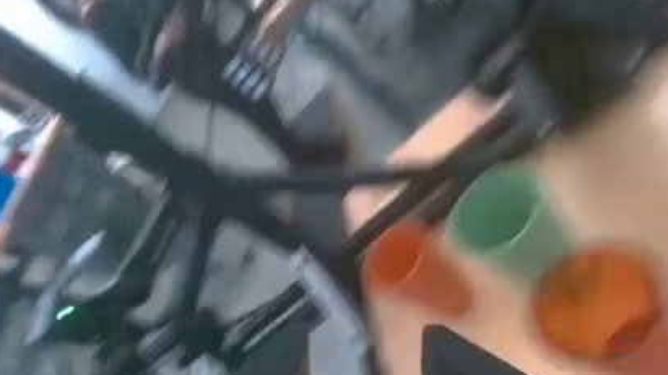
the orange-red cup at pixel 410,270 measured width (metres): 0.063
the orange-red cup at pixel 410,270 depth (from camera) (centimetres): 55.3
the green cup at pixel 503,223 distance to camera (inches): 18.9
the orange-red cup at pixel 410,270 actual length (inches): 4.0
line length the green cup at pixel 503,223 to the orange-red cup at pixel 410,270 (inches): 4.4
